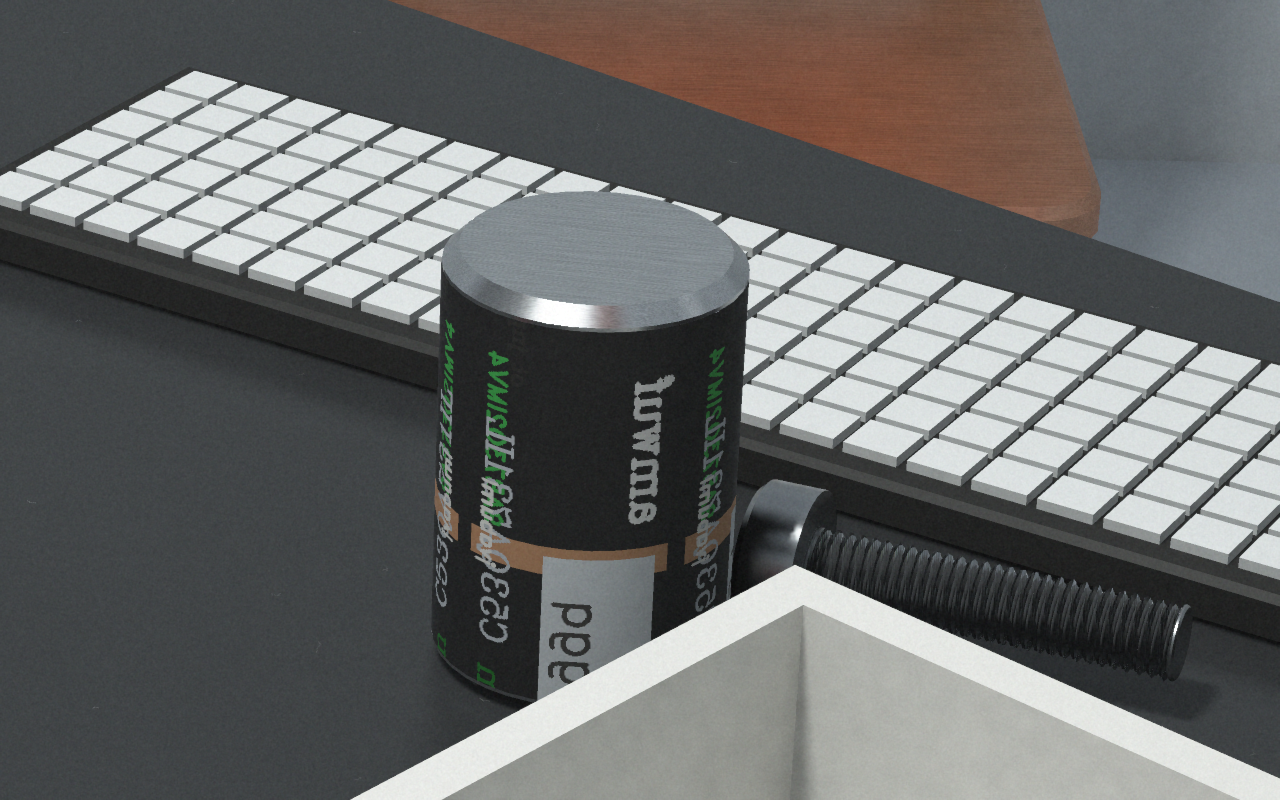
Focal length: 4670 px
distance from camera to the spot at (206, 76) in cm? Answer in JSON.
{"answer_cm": 144}
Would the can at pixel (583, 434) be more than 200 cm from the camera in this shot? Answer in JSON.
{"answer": false}
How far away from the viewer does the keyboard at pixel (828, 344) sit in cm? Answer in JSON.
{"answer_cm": 129}
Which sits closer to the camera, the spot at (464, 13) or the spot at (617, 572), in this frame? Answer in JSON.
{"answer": "spot at (617, 572)"}
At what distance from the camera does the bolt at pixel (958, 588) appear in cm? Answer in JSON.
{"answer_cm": 115}
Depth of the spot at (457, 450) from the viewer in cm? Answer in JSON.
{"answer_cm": 112}
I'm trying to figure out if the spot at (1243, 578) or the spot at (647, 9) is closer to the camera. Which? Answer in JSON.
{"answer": "spot at (1243, 578)"}
